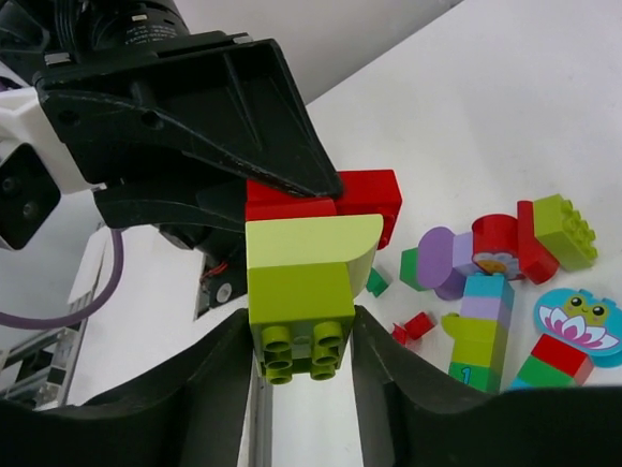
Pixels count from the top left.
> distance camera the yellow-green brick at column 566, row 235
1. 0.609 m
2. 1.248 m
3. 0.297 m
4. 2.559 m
3
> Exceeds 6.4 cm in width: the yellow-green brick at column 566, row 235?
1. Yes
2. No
2
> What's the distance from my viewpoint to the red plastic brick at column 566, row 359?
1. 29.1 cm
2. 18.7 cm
1
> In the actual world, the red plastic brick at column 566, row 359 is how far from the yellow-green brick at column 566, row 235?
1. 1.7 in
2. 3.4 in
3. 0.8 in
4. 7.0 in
2
